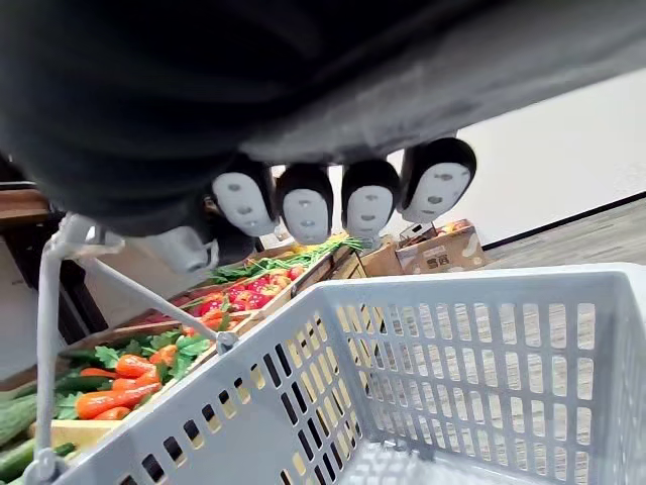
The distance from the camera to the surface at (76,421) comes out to 18.8 inches.
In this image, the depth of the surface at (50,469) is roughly 7.2 inches.
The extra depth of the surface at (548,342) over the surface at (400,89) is 6.0 inches.
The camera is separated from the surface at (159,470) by 7.7 inches.
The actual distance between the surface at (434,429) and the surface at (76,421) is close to 20.9 inches.
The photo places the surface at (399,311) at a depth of 10.7 inches.
